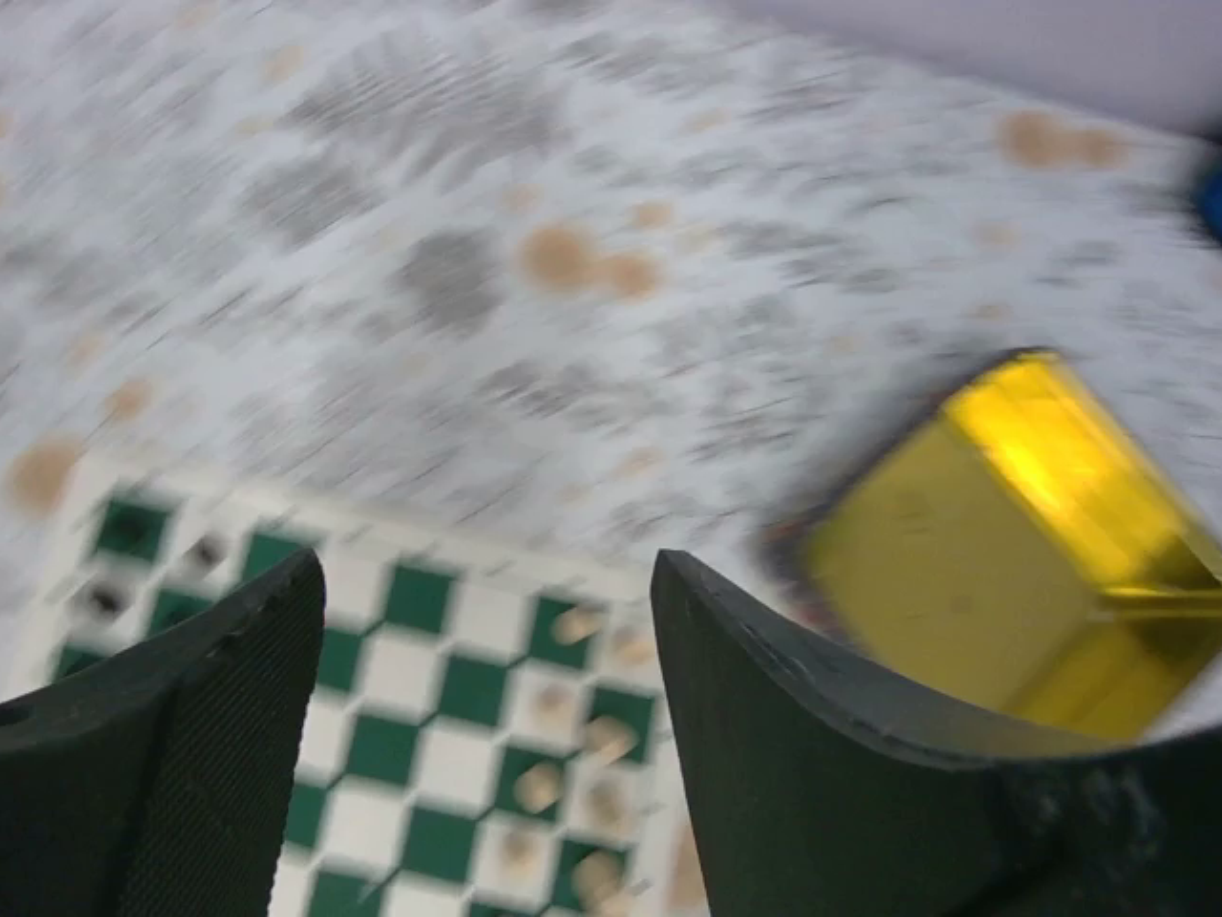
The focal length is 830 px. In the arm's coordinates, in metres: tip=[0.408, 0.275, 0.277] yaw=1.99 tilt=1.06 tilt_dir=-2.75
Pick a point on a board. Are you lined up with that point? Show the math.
Board: pixel (455, 658)
Where the gripper would land if it went straight down: (467, 604)
Offset right in the image ~ -0.006 m
Offset up in the image ~ -0.026 m
Image right, in the arm's axes = (cos(yaw), sin(yaw)) = (cos(1.99), sin(1.99)) = (-0.407, 0.913)
Image up, in the arm's axes = (-sin(yaw), cos(yaw)) = (-0.913, -0.407)
Move = offset right * image right + offset up * image up = -0.006 * (-0.407, 0.913) + (-0.026) * (-0.913, -0.407) = (0.026, 0.005) m
Target = tip + move = (0.408, 0.275) + (0.026, 0.005) = (0.434, 0.280) m
Distance to move = sqrt(0.026**2 + 0.005**2) = 0.026 m
Lined up (within 0.02 m)? 0.026 >= 0.02, so no
